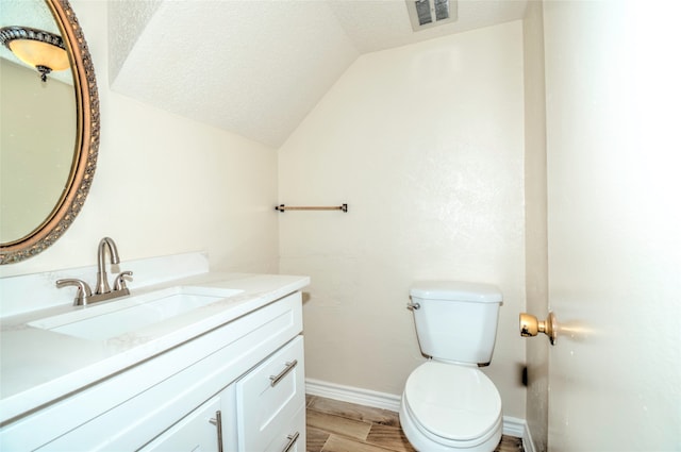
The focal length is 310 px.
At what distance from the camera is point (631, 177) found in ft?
1.18

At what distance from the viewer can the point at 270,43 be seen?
1379mm

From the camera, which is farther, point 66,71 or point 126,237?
point 126,237

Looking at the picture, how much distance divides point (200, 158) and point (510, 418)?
2105 millimetres

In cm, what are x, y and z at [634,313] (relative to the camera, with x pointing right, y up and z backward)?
(33, -10, -35)

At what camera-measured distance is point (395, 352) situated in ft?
6.13

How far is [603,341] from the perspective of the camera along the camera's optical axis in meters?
0.43

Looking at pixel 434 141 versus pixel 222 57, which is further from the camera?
pixel 434 141

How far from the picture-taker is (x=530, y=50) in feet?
4.80

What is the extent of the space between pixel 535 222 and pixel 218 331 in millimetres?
1379

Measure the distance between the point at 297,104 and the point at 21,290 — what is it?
1.50 m

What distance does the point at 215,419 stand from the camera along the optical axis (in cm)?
81

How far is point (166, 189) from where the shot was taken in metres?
1.30

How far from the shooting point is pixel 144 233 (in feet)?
3.95

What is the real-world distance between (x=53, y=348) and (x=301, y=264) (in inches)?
58.4

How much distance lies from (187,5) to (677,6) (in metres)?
1.22

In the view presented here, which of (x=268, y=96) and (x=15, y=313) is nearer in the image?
(x=15, y=313)

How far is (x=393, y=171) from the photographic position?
6.09 ft

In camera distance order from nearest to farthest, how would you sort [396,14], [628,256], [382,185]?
[628,256], [396,14], [382,185]

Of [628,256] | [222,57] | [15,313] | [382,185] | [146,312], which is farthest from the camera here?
[382,185]

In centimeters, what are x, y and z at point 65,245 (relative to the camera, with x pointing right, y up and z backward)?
(-86, -6, -96)

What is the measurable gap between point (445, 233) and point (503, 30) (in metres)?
1.12

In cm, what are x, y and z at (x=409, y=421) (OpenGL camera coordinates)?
(26, -75, -118)
